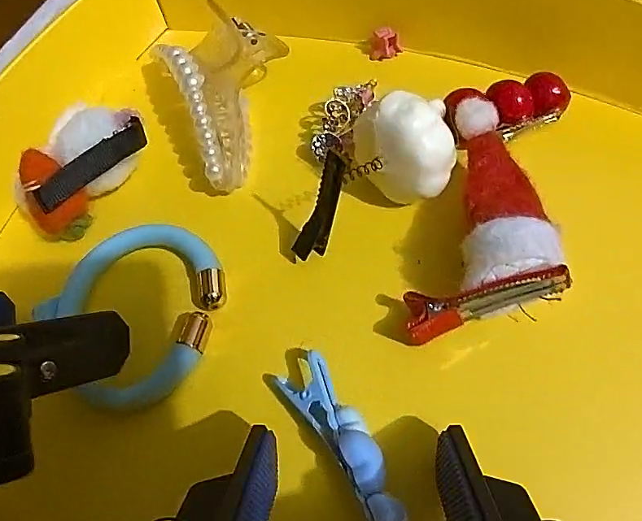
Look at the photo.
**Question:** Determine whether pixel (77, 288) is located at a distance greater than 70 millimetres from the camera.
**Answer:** Yes.

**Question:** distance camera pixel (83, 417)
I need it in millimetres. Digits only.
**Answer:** 143

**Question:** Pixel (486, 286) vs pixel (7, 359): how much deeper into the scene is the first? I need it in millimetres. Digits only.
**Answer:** 39

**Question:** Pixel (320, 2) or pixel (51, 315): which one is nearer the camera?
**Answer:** pixel (51, 315)

